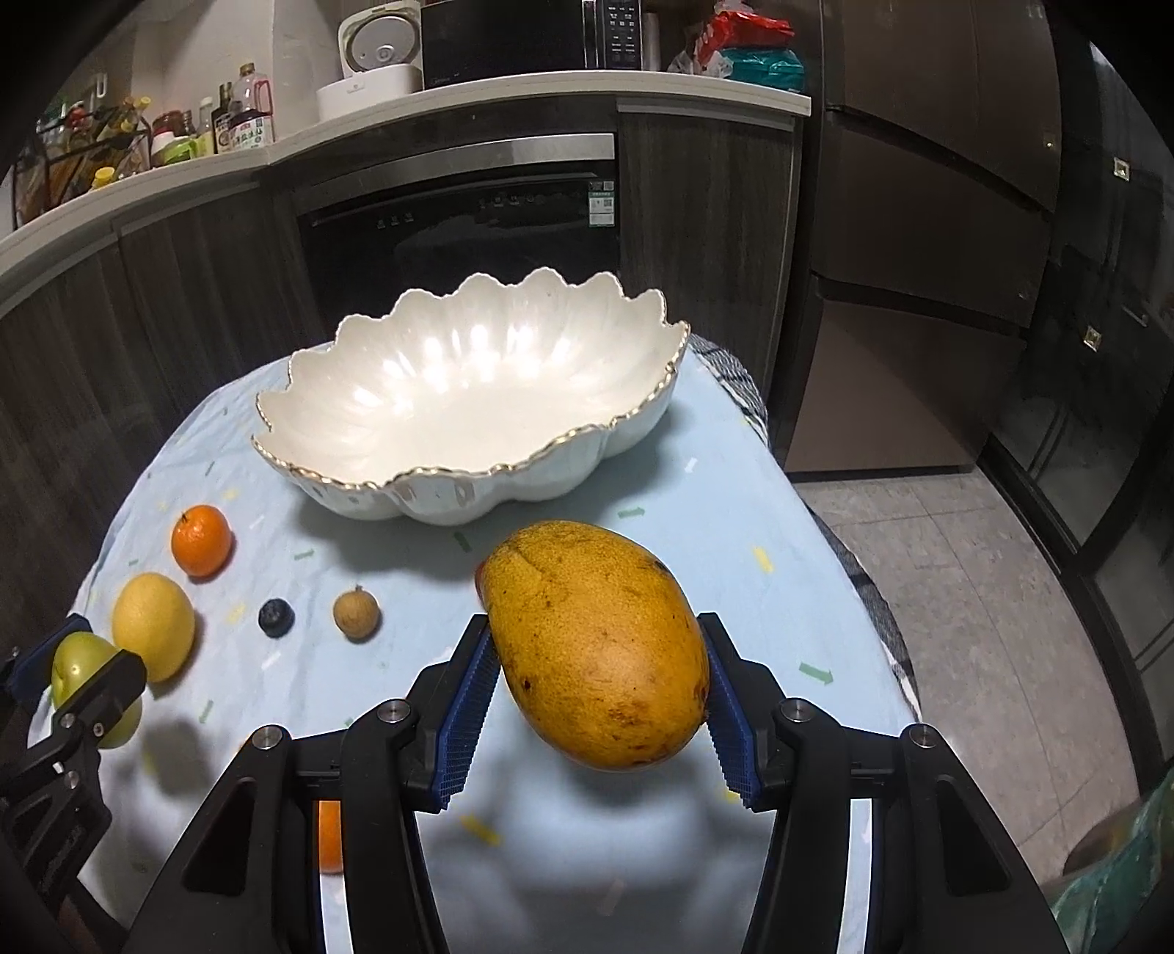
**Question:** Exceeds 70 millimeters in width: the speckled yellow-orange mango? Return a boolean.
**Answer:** false

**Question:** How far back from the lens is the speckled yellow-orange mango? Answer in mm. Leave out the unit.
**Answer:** 90

